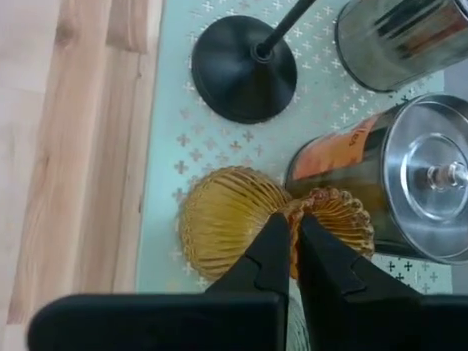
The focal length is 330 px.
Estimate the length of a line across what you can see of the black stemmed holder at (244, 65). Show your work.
Physical size: about 5.9 cm
Edges: (201, 35), (294, 60)
Size in the image = sqrt((294 - 201)^2 + (60 - 35)^2) = 96 px
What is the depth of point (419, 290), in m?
0.233
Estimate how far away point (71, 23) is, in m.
0.311
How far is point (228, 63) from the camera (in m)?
0.184
